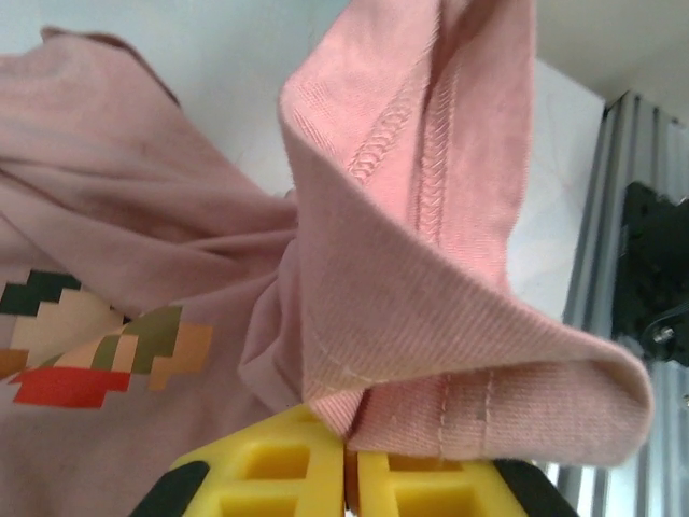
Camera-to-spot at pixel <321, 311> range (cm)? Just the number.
6.3
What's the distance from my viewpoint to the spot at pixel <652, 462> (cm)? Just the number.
27.6
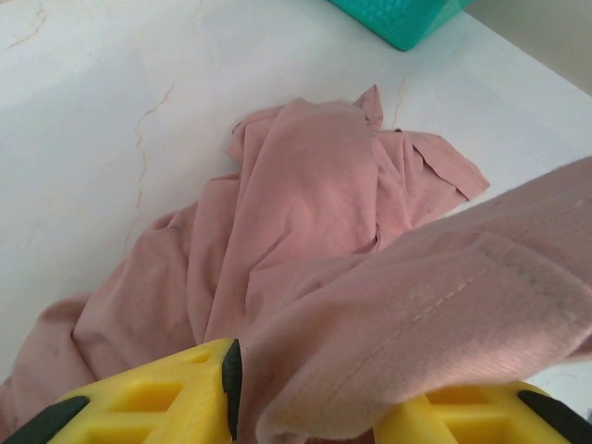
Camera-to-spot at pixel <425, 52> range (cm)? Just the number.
46.6
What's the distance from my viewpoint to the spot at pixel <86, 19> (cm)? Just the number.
41.4
